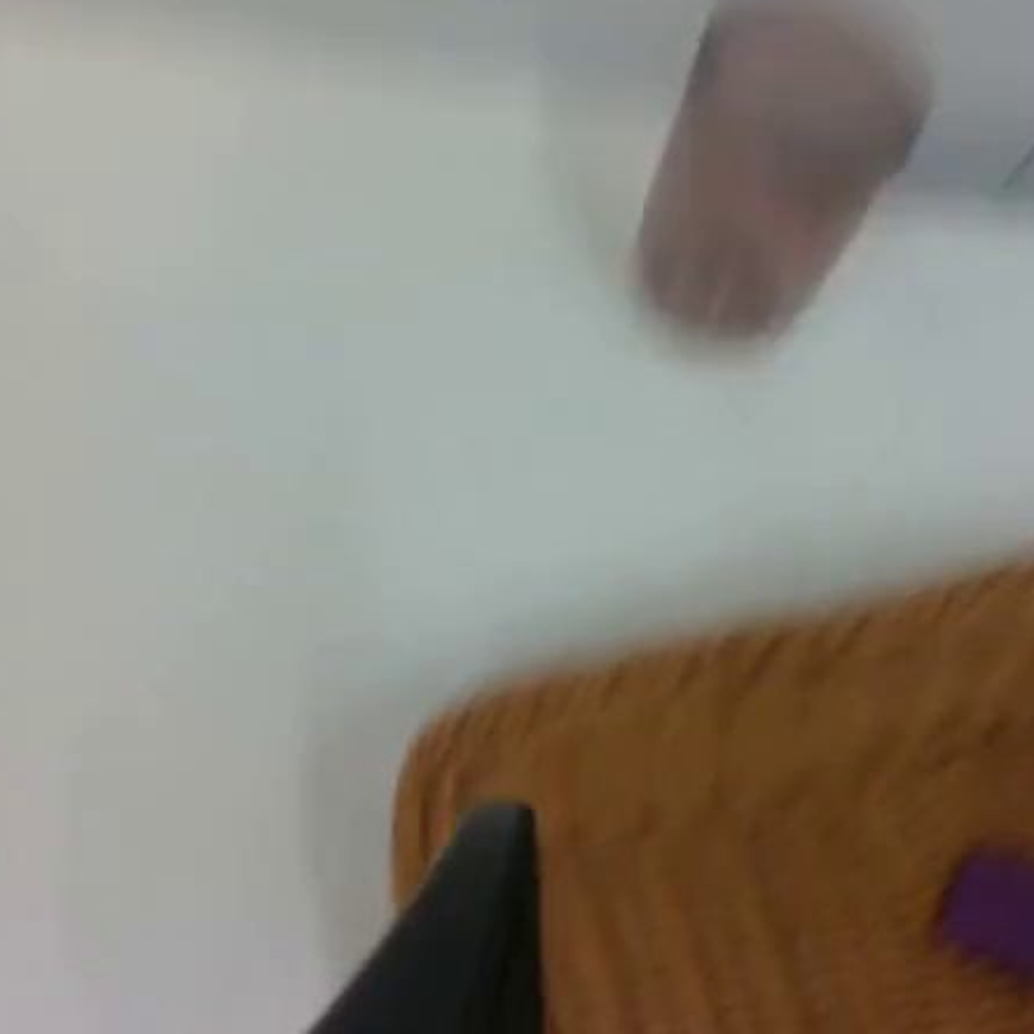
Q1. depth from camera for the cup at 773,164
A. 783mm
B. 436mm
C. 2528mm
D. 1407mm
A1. B.

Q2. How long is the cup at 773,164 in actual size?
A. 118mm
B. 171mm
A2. A.

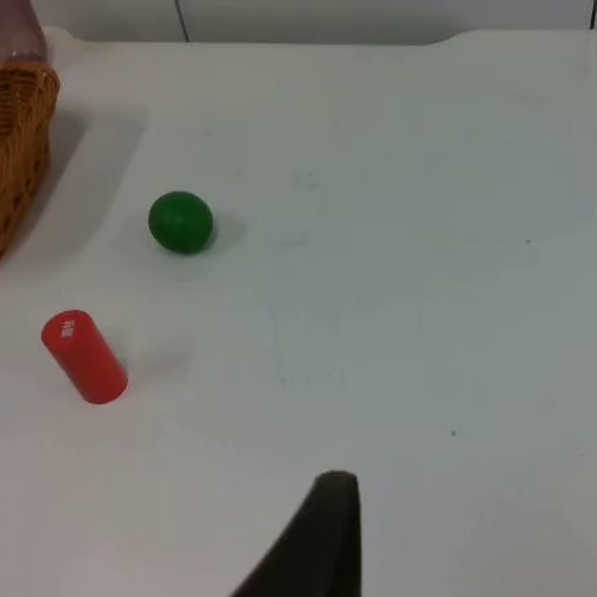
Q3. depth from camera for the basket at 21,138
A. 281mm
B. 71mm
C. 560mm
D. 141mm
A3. C.

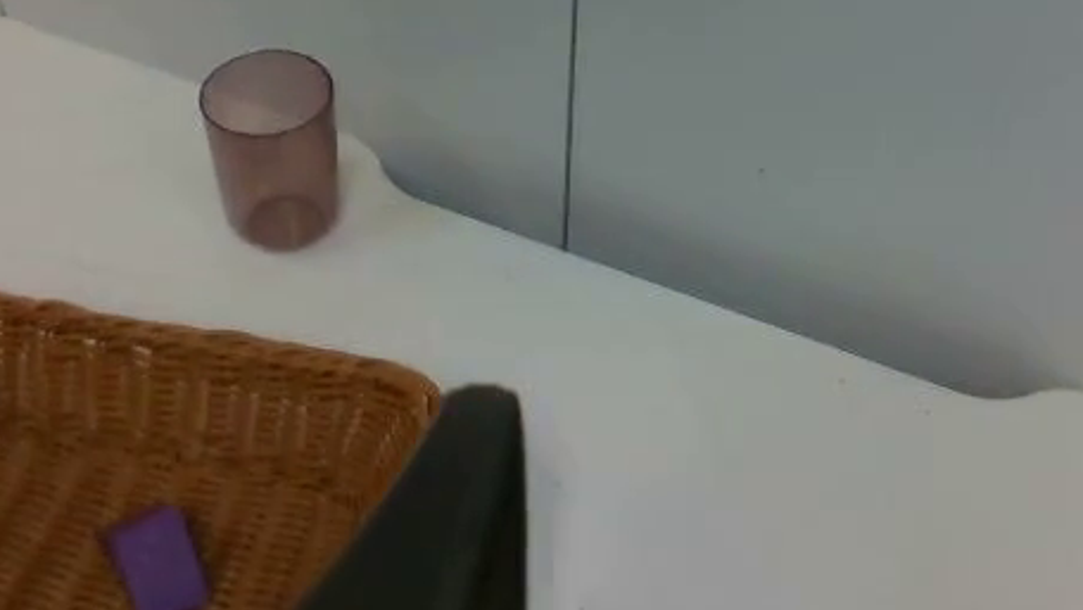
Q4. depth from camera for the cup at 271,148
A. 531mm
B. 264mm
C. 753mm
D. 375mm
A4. C.

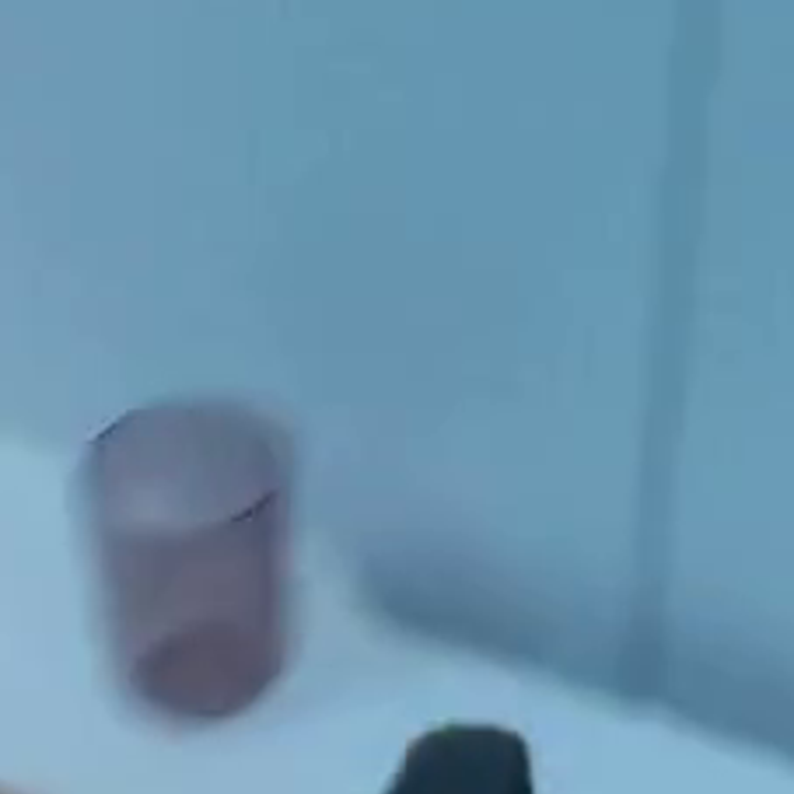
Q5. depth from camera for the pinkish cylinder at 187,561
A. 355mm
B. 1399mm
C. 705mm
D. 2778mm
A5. C.

